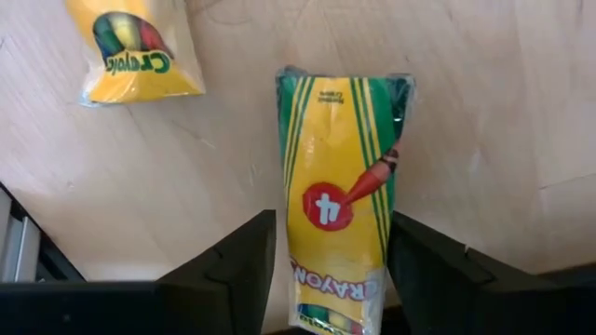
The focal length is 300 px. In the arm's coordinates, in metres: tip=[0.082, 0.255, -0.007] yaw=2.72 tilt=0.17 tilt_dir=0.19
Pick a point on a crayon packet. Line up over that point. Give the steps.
Crayon packet: pixel (339, 197)
Spot straight below the gripper: (325, 221)
Error right in the picture ≈ 0.004 m
Error up in the picture ≈ 0.024 m
Picture right, in the arm's axes = (cos(yaw), sin(yaw)) = (cos(2.72), sin(2.72)) = (-0.912, 0.409)
Picture up, in the arm's axes = (-sin(yaw), cos(yaw)) = (-0.409, -0.912)
Move = error right · picture right + error up · picture up = 0.004 · (-0.912, 0.409) + 0.024 · (-0.409, -0.912) = (-0.013, -0.020) m
Goal = tip + move = (0.082, 0.255) + (-0.013, -0.020) = (0.069, 0.235) m
Distance to move = √((-0.013)² + (-0.020)²) = 0.024 m
Lined up before moving (within 0.02 m)? 0.024 ≥ 0.02, so no
